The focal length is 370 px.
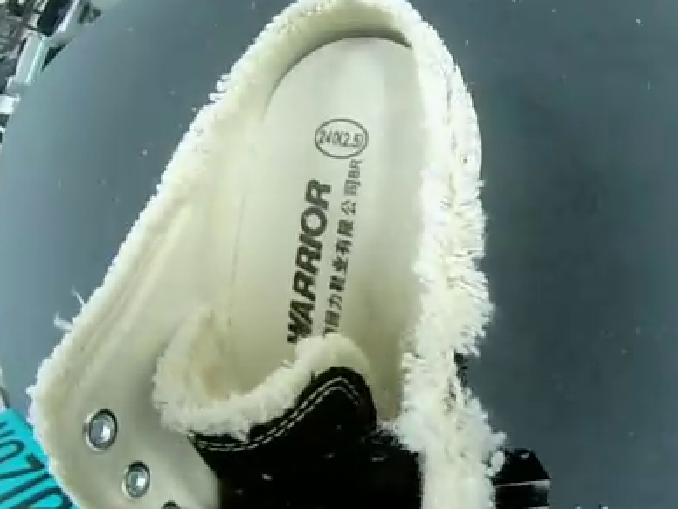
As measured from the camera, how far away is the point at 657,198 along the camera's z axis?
9.3 cm

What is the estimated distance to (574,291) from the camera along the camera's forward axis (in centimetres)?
10.4

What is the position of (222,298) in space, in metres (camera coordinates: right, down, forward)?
(-0.038, 0.013, 0.114)

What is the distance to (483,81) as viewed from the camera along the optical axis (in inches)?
4.50

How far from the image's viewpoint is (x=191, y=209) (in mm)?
110

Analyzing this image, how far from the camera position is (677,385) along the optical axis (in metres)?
0.088

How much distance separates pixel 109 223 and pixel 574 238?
22.1 cm

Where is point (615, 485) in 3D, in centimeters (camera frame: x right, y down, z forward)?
(10.7, 9.3, 9.5)

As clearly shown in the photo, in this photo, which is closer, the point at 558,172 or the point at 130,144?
the point at 558,172

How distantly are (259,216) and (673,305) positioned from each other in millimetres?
146

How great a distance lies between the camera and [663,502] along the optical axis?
8.5cm

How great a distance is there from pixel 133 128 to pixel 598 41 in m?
0.223

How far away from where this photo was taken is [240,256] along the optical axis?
0.113 m

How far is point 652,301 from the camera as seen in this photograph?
9.4cm

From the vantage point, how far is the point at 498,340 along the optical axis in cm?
11.3

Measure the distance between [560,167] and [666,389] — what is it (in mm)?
95

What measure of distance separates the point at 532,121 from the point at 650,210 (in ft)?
0.176

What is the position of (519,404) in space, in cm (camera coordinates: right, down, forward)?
(6.2, 5.3, 11.1)

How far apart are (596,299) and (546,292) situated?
0.062 feet

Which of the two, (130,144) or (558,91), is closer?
(558,91)
